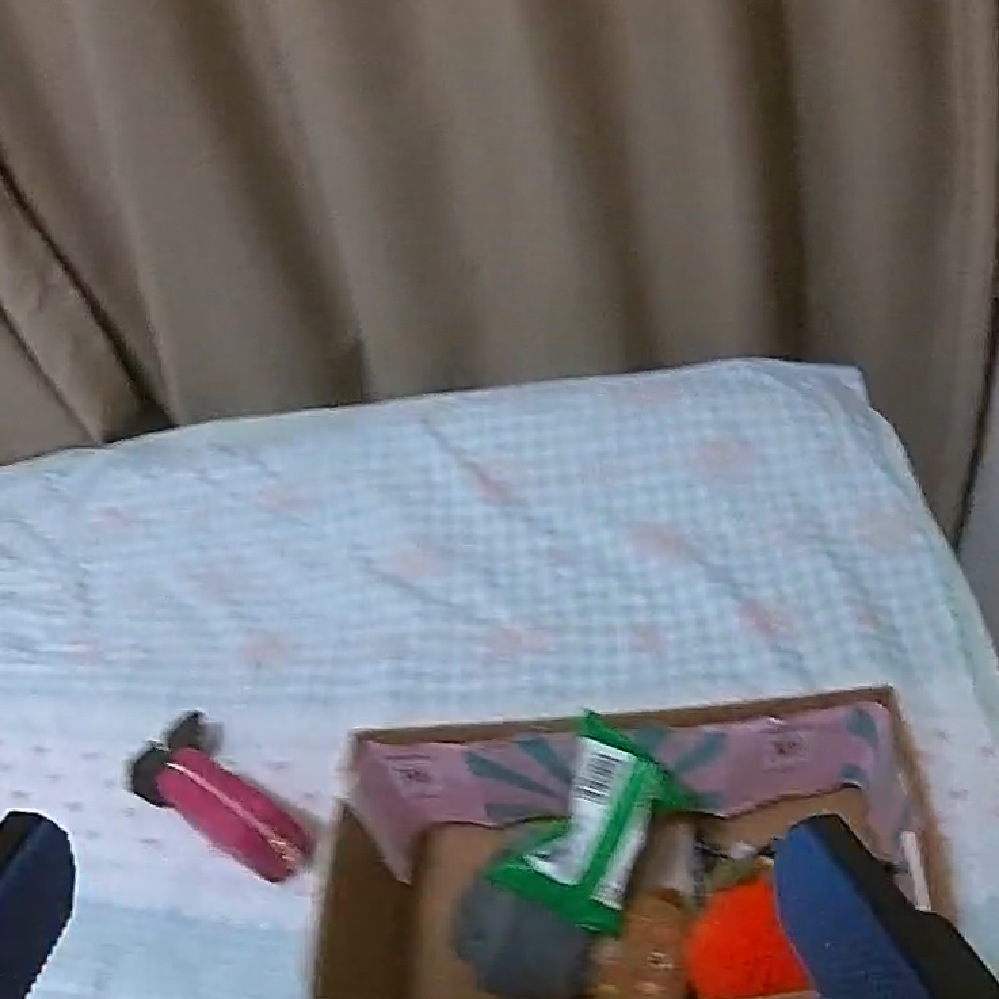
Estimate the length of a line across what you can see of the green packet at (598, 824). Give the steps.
Actual size ≈ 9.3 cm
Edge pixels: (547, 907), (644, 752)
Apparent size = sqrt((644 - 547)^2 + (907 - 752)^2) = 183 px
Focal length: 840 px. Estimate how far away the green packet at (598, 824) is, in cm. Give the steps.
Distance = focal length * actual size / apparent size = 840 * 9.3 / 183 = 42.7 cm
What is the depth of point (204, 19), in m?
0.680
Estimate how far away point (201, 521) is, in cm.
80.6
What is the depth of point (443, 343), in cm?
92.5
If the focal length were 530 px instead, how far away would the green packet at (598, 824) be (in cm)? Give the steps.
Distance = focal length * actual size / apparent size = 530 * 9.3 / 183 = 26.9 cm
